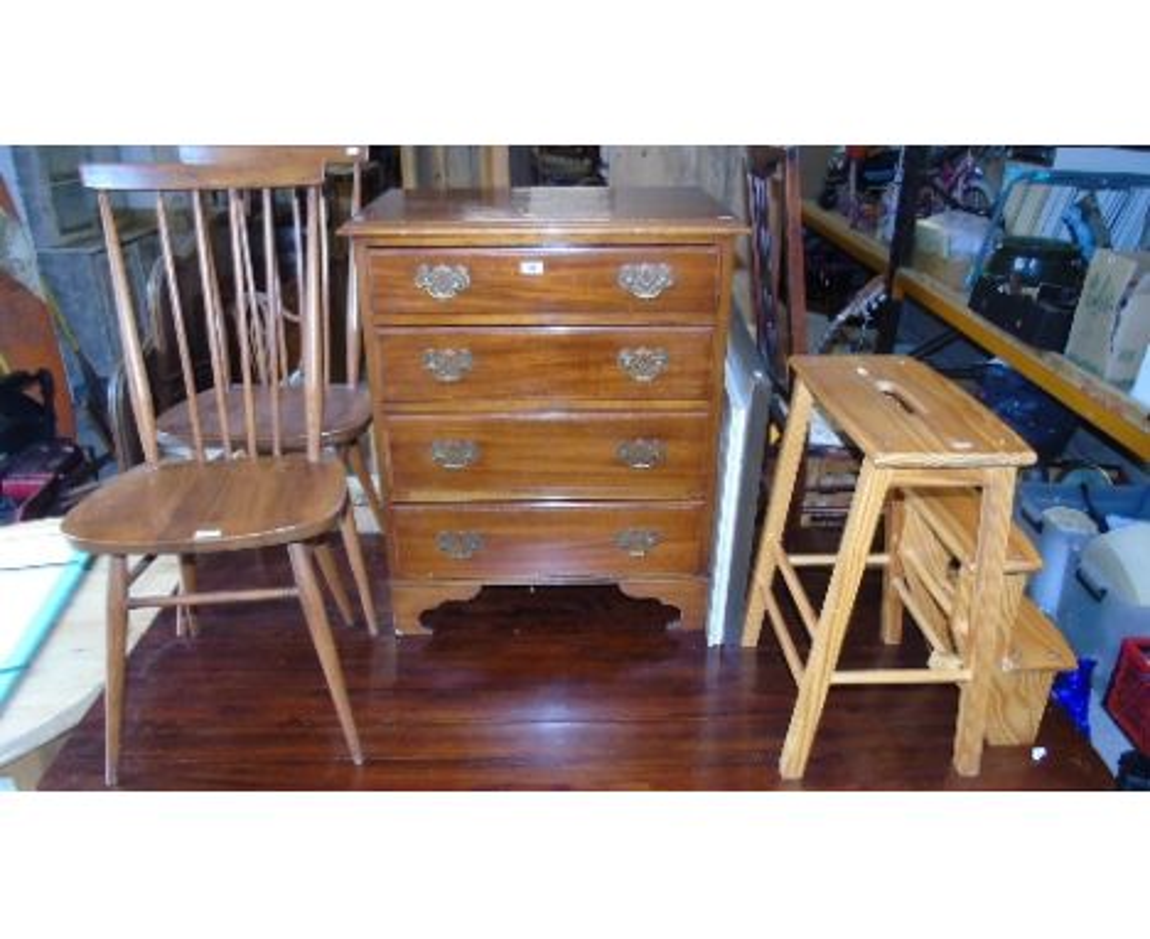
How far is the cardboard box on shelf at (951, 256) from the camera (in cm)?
251.6
